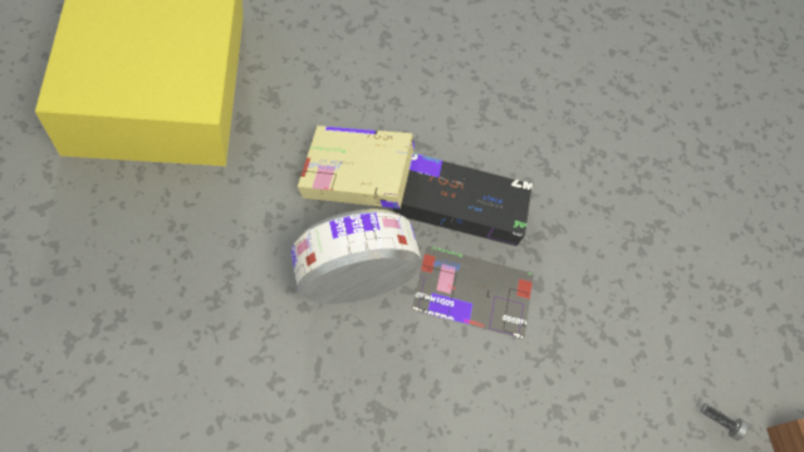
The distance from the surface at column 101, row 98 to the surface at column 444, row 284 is 27.8 cm.
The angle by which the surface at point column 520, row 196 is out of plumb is 90 degrees.
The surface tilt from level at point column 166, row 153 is 90 degrees.
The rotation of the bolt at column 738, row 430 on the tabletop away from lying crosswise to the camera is 31 degrees.
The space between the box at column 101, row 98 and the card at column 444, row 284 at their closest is 16.8 cm.
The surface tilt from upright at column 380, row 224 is 72 degrees.
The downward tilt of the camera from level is 63 degrees.
